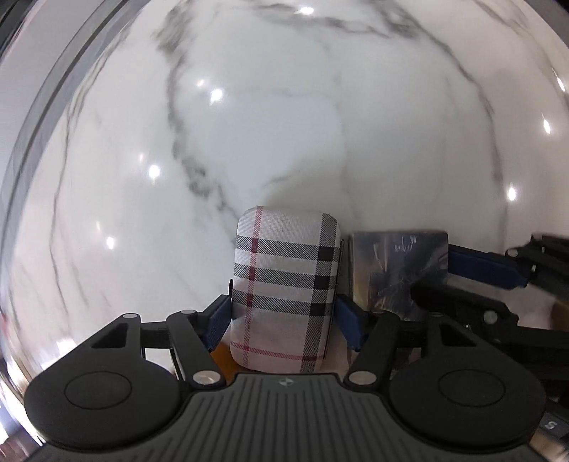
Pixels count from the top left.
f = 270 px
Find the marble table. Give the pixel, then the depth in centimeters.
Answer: x=267, y=124, 16 cm
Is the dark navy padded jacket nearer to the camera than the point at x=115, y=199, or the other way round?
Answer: no dark navy padded jacket visible
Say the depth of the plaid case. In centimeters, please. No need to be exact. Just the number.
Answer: 13
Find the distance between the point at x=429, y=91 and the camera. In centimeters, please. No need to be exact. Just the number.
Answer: 14
